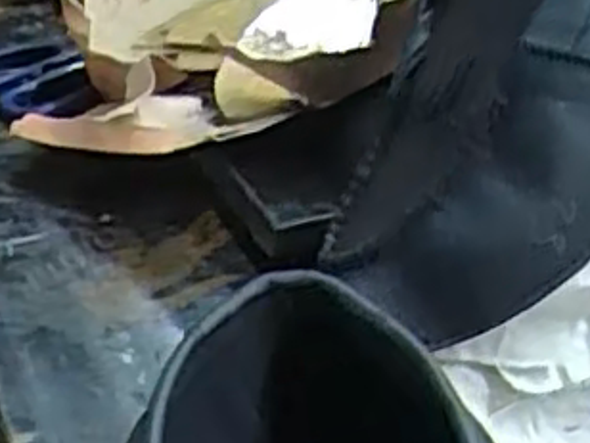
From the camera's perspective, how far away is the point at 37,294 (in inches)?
20.75

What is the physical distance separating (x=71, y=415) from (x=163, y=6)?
12.36 inches

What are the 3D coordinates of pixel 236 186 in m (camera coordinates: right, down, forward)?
(-0.028, -0.016, 0.554)

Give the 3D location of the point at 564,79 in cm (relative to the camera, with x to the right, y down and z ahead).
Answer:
(9.4, -5.0, 42.1)

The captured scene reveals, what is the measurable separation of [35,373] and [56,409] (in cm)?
2.4

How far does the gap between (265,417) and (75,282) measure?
0.172 m

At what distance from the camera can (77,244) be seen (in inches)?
21.93

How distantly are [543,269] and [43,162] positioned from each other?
276 millimetres

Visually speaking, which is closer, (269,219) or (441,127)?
(441,127)

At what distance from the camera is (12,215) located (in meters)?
0.570

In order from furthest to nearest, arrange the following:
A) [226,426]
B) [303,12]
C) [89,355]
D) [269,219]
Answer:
[303,12] → [269,219] → [89,355] → [226,426]

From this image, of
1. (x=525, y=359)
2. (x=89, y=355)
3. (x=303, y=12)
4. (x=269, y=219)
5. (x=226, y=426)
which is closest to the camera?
(x=226, y=426)

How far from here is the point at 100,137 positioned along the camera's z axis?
1.847 feet

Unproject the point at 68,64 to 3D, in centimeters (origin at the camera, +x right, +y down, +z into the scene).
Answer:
(-13.3, -9.2, 67.4)

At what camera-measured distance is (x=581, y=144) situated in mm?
426

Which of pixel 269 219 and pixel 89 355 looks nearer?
pixel 89 355

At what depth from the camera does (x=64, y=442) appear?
17.78 inches

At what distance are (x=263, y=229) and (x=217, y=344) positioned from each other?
0.534ft

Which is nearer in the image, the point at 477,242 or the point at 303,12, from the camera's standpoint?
the point at 477,242

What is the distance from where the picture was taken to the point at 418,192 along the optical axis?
43.7 centimetres

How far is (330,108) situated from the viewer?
0.581 metres

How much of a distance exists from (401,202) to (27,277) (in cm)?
19.1

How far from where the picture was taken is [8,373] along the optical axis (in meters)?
0.476
